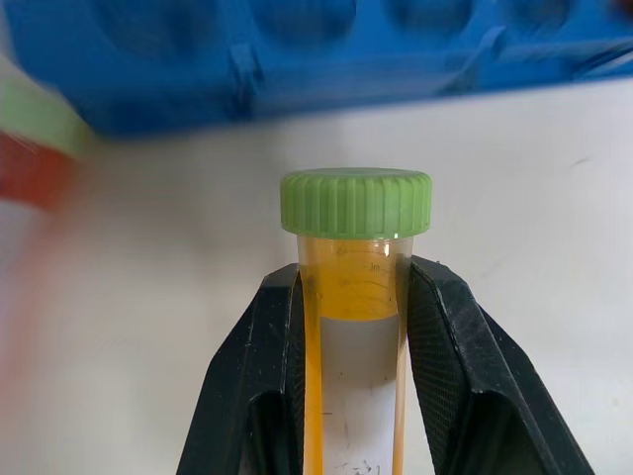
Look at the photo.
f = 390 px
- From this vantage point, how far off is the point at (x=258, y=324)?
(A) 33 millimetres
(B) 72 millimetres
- B
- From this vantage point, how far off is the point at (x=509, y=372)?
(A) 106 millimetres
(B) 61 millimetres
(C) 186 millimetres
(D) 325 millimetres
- B
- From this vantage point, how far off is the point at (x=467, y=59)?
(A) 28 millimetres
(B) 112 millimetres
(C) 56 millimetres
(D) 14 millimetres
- B
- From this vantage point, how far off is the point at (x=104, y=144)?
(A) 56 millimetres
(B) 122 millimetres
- B
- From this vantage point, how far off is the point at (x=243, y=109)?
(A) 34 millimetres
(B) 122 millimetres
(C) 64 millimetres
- B
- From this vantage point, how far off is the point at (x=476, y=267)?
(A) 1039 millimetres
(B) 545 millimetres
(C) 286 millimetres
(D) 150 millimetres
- D
